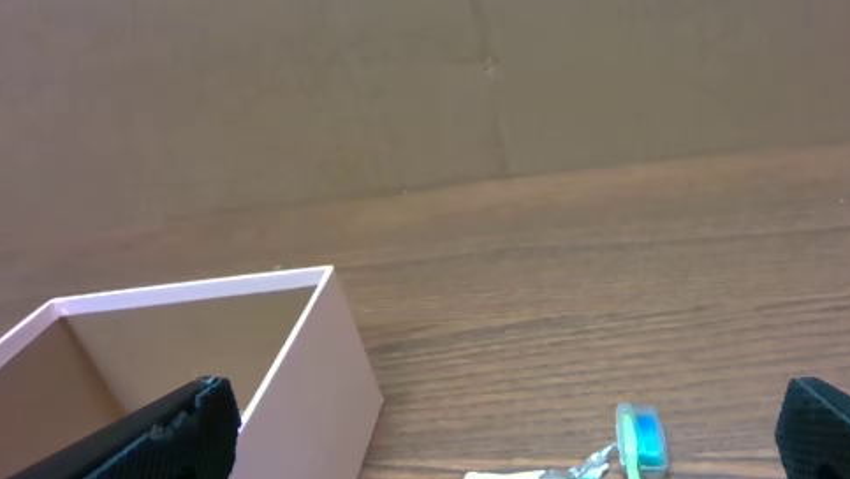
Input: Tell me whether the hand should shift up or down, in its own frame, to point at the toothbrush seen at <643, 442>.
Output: down
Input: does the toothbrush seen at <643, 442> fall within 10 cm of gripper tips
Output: nope
